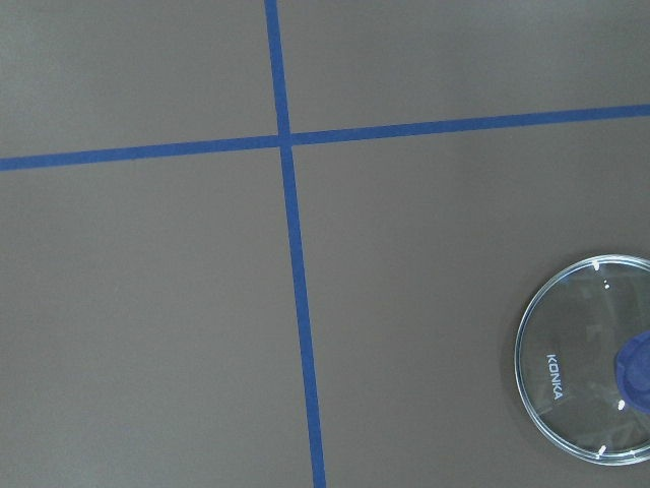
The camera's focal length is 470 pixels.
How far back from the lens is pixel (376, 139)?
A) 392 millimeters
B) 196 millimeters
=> A)
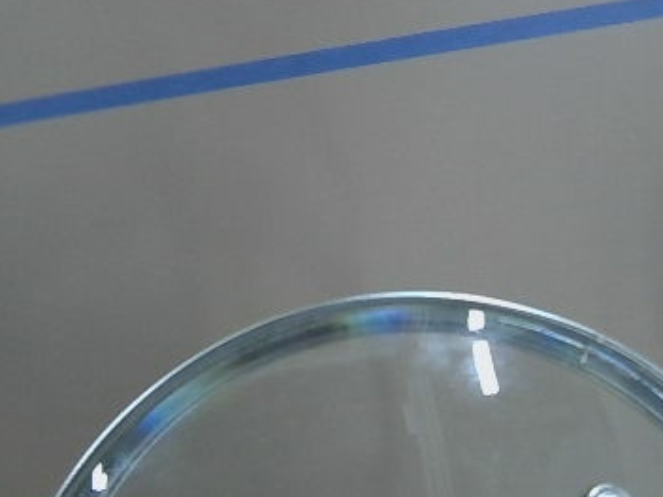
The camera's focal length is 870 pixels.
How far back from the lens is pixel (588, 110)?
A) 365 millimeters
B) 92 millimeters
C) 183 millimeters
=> A)
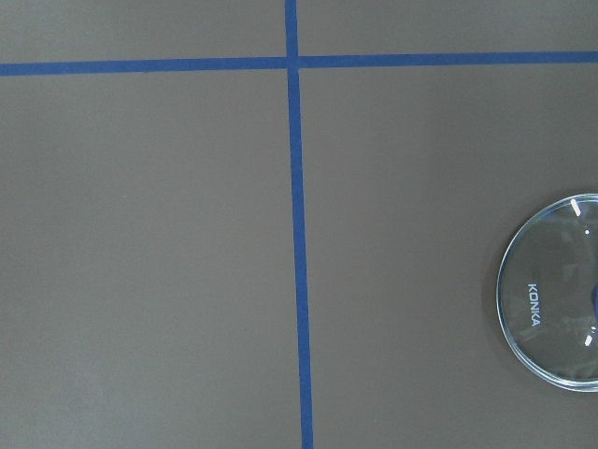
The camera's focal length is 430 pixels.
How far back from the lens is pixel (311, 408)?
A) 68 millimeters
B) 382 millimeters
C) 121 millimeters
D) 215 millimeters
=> B)
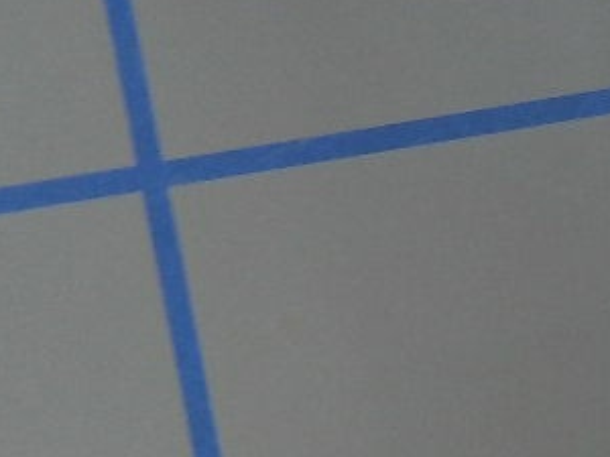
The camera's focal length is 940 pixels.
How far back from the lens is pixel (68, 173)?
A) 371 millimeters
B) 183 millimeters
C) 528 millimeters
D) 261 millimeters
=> A)
